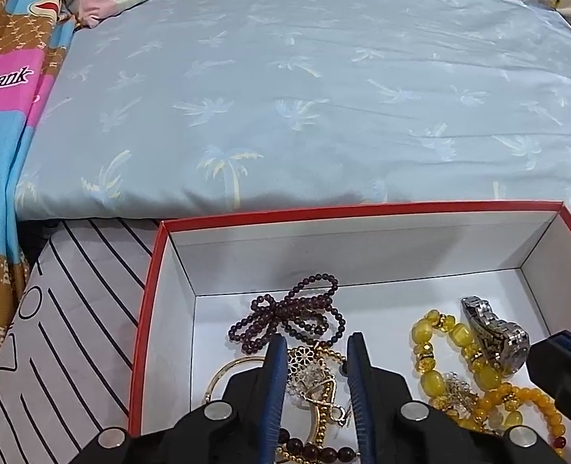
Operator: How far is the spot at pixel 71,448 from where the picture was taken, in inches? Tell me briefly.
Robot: The estimated depth of the spot at pixel 71,448 from the camera is 5.6 inches.
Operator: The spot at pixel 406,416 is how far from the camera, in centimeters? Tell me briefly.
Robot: Along the camera's viewing axis, the spot at pixel 406,416 is 7.0 centimeters out.
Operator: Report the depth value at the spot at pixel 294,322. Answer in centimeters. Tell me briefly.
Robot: From the lens, the spot at pixel 294,322 is about 18.8 centimeters away.
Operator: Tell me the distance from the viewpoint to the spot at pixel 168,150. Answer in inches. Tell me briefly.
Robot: Seen from the camera, the spot at pixel 168,150 lies at a depth of 9.4 inches.
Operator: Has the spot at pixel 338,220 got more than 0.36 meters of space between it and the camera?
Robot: No.
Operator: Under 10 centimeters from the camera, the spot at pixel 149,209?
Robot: No.
